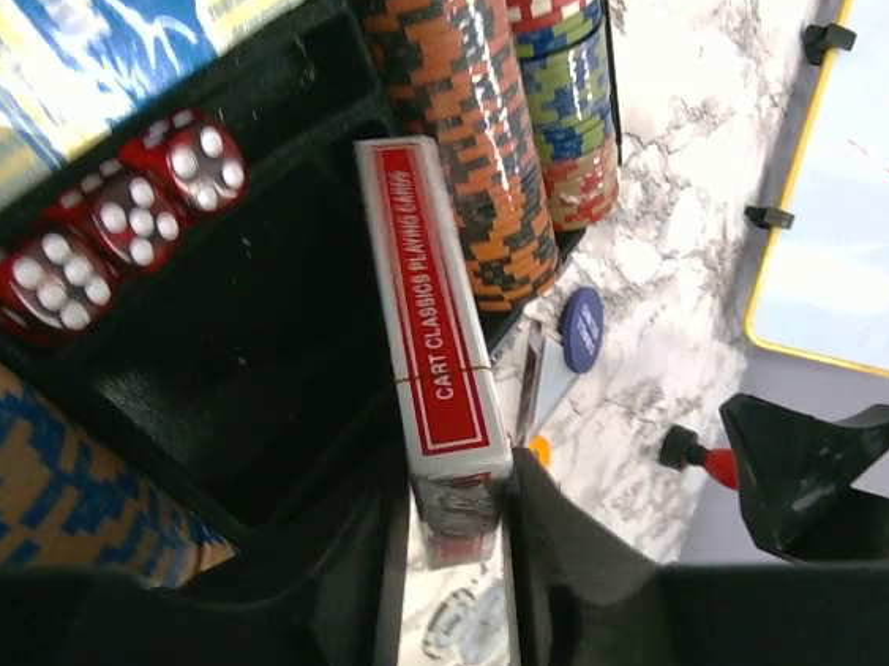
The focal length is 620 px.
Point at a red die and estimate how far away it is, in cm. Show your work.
Position in the image: (188, 150)
Opposite edges: (170, 188), (216, 124)
Size in the image = √((216 - 170)² + (188 - 124)²) = 79 px
Physical size ≈ 1.6 cm
Distance from the camera = focal length × physical size / size in the image = 620 × 1.6 / 79 = 12.6 cm
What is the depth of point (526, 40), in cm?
17.7
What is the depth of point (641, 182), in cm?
35.8
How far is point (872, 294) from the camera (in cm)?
56.9
